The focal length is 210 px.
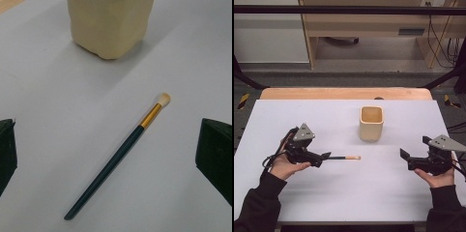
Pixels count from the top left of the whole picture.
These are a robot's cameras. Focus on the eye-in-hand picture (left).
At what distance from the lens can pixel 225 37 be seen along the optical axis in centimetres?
31.3

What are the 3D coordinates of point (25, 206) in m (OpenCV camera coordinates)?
(-0.075, 0.076, 0.165)

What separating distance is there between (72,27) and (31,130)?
0.139m

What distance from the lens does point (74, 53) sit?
27.3cm

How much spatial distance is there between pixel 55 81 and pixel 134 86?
0.093m

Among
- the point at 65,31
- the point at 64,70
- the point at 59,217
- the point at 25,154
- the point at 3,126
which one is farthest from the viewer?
the point at 65,31

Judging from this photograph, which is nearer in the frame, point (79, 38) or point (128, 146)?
point (128, 146)

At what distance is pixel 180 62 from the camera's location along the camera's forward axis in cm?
27.8

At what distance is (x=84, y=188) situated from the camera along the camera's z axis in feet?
0.587

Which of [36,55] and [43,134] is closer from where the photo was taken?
[43,134]

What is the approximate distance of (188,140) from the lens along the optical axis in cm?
21.6

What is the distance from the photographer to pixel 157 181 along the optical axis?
190mm

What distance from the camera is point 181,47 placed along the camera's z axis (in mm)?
295

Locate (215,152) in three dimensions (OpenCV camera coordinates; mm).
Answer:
(39, 15, 90)

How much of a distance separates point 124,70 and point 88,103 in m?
0.067

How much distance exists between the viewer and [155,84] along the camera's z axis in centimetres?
25.3

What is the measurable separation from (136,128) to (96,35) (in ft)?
0.384
